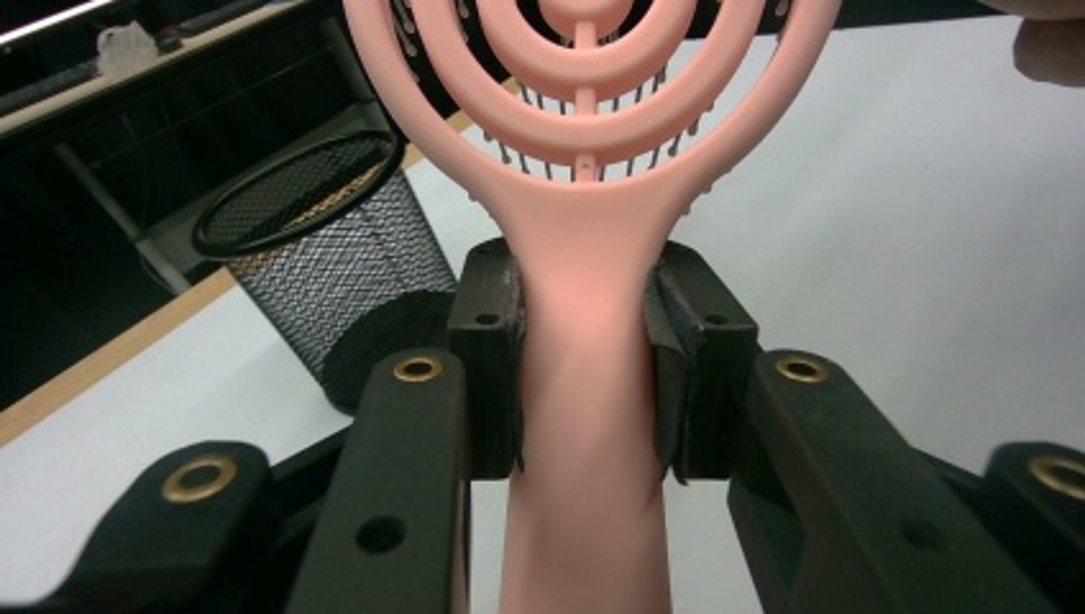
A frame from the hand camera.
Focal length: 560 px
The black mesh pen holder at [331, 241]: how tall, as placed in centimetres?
9.8 cm
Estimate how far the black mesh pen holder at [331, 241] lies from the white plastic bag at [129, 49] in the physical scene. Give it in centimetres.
117.2 cm
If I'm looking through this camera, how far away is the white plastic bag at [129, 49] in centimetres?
102.6 cm
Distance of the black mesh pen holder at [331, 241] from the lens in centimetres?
20.0 cm
